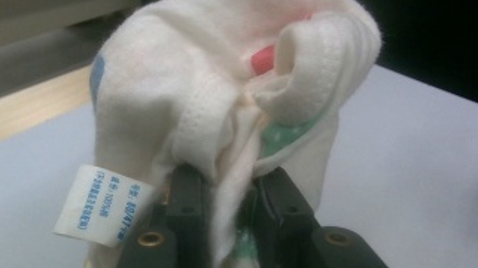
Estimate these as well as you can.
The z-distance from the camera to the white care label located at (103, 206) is 9.1 cm.
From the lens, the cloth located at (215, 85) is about 8.9 cm away.
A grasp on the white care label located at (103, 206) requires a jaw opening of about 1.9 cm.
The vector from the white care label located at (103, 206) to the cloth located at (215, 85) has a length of 4.6 cm.
